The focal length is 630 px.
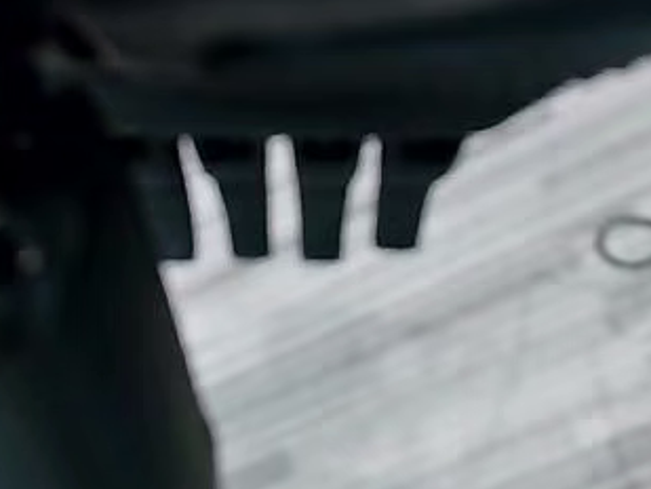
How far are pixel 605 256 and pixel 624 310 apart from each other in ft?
0.19

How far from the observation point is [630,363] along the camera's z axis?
625mm

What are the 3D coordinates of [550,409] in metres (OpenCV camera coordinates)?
(0.224, 0.165, 0.626)

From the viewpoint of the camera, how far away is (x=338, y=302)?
2.297ft

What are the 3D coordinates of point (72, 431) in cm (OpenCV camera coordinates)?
(-2.6, 1.9, 6.5)

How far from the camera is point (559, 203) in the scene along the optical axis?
68.0 cm

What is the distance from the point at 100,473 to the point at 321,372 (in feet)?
2.06

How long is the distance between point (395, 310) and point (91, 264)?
630mm

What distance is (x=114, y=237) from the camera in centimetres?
6.8

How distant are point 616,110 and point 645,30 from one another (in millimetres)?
707

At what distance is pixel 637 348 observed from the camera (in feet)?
2.06

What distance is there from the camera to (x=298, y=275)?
2.361 ft

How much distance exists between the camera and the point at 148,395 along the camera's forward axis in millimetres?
73

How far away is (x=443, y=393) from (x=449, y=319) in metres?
0.08

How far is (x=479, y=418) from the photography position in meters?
0.64

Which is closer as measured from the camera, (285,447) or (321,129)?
(321,129)

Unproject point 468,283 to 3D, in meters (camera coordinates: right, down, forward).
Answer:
(0.152, 0.042, 0.675)

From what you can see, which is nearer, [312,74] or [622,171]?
[312,74]

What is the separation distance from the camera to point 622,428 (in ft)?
2.00

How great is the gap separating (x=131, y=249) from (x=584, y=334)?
0.64 m
